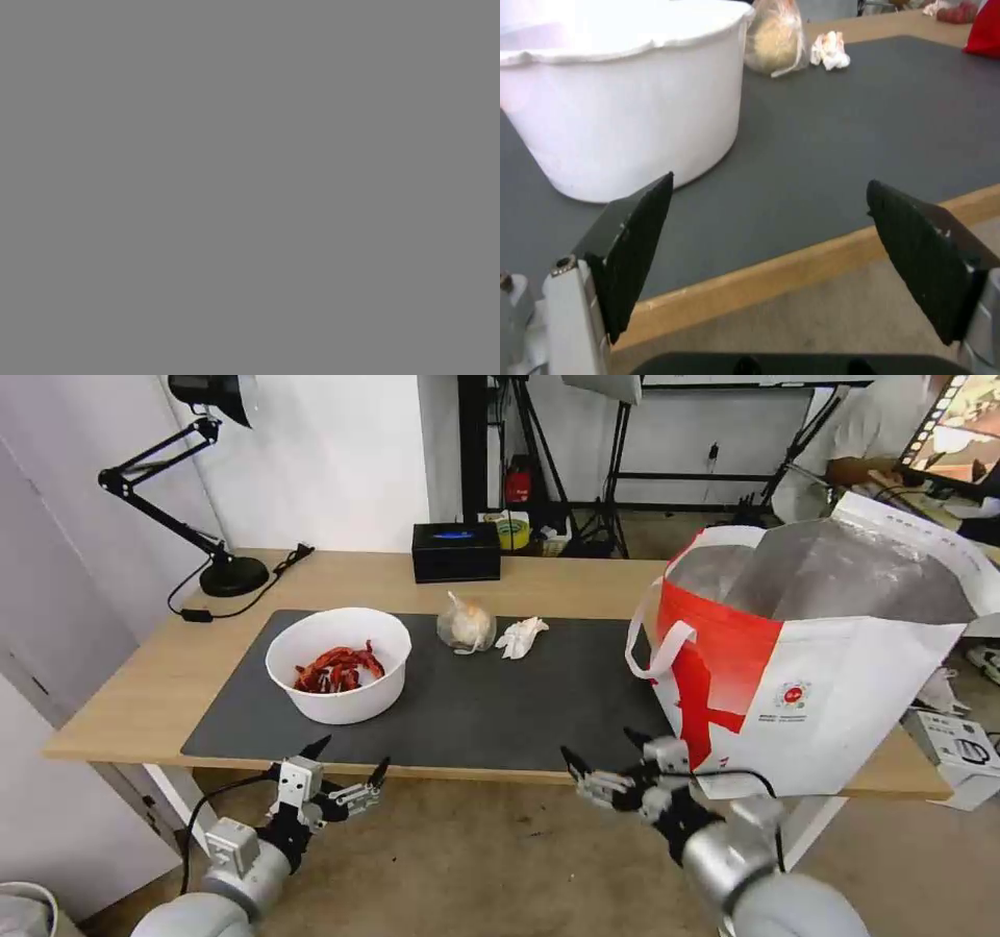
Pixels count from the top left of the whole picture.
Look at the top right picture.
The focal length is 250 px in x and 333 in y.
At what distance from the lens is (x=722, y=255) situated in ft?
0.532

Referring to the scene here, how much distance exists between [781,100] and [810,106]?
0.129 ft

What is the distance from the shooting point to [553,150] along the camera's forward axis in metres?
0.172

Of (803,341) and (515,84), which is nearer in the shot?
(515,84)

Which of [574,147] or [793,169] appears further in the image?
[793,169]

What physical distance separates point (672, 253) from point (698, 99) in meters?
0.080

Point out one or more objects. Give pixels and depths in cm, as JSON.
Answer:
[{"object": "bowl", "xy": [619, 99], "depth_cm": 14.9}]

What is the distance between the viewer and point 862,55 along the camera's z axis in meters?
0.459

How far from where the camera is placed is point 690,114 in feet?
0.577

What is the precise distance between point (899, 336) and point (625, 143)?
1.042 metres

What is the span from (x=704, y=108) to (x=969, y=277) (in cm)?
16.0

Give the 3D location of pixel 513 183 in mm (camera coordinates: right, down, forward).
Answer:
(-208, -3, 220)

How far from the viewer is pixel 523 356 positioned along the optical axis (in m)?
0.069

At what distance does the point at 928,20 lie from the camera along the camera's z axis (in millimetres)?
699

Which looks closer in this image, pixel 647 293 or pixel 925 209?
pixel 925 209

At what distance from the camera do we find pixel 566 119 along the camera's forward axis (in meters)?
0.153

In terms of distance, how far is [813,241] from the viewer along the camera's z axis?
0.168 meters

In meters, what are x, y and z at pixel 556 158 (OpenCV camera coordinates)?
(-0.137, -0.016, 0.177)
